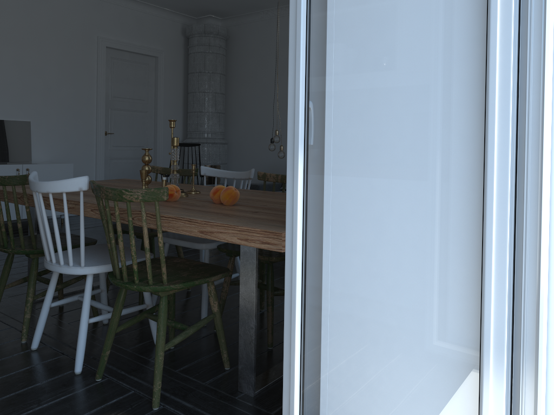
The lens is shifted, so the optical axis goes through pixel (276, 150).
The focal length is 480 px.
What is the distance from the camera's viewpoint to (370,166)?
1667 centimetres

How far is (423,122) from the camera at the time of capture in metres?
16.7

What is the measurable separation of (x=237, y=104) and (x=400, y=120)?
10.2m

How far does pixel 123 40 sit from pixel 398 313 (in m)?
12.8

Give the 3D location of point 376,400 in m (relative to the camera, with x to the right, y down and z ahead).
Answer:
(3.04, 7.63, 14.53)

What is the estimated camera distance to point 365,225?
16.4 meters

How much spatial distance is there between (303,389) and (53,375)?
1379 cm

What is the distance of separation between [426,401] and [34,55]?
14544mm

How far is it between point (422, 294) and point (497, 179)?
53.1ft

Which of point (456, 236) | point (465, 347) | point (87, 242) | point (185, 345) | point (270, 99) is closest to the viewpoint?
point (185, 345)

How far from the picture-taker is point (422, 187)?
16.6 m

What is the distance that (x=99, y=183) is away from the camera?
318 cm

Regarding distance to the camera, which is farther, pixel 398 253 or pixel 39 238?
pixel 398 253

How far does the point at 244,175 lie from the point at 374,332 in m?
14.0

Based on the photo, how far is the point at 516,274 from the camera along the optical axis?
1009mm

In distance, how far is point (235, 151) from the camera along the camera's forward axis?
26.0 ft

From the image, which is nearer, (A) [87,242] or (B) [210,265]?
(B) [210,265]

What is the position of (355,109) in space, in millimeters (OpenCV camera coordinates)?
(2764, -1454, 16727)

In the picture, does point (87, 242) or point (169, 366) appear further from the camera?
point (87, 242)

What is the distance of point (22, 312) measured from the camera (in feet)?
8.92

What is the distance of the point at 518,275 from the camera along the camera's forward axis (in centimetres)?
101

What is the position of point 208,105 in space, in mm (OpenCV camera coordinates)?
(-1096, -726, 7567)

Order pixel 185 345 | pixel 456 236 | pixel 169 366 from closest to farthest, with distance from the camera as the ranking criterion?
pixel 169 366 < pixel 185 345 < pixel 456 236
